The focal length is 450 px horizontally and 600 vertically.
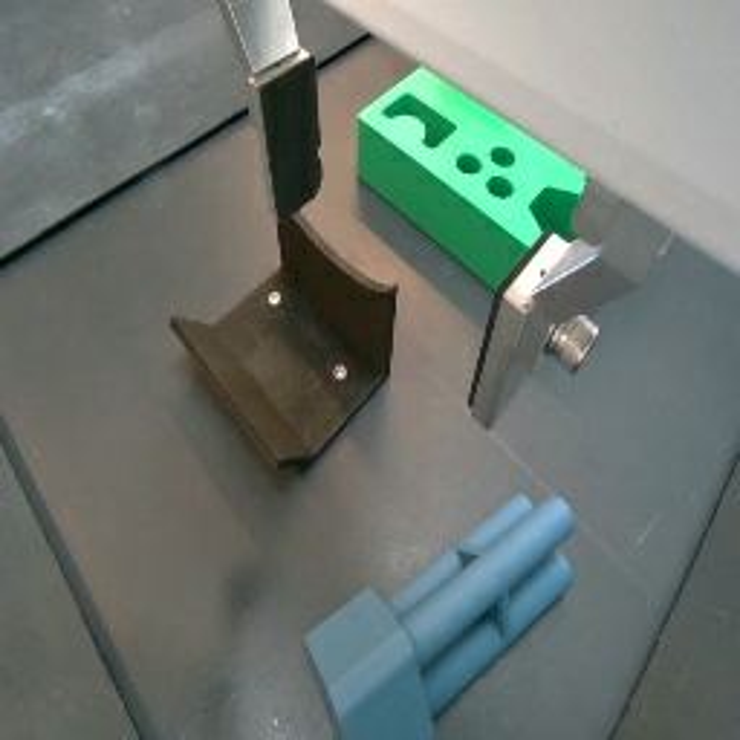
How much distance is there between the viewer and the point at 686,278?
393 millimetres

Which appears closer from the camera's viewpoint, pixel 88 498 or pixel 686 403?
pixel 88 498

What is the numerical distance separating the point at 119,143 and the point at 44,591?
1.021 ft

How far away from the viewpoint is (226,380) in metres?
0.302

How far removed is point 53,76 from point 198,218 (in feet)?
0.508

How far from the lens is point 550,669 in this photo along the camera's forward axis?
0.846 ft

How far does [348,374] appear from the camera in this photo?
1.102ft

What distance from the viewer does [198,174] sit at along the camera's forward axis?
0.444 metres

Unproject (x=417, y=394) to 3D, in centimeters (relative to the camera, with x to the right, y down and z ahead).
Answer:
(4.2, 1.4, 33.8)

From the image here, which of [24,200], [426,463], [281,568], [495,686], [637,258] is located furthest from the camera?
[24,200]

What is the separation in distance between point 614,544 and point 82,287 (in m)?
0.432

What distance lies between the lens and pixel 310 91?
148 millimetres

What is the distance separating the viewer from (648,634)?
0.875 ft

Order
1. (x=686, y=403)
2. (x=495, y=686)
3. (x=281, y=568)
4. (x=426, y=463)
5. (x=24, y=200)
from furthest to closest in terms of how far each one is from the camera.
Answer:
(x=24, y=200) → (x=686, y=403) → (x=426, y=463) → (x=281, y=568) → (x=495, y=686)

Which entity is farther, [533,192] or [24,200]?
[24,200]

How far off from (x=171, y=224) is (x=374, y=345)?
0.726 ft

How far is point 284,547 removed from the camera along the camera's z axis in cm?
28.6

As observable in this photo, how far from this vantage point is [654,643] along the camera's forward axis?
0.265 meters

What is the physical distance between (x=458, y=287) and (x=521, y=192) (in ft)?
0.249

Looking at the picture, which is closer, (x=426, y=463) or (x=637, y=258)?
(x=637, y=258)

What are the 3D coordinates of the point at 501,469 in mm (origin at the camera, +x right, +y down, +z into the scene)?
(97, 52, 312)

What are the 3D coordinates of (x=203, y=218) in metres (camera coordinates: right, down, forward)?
(-0.147, -0.106, 0.418)

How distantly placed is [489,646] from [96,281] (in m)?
0.368
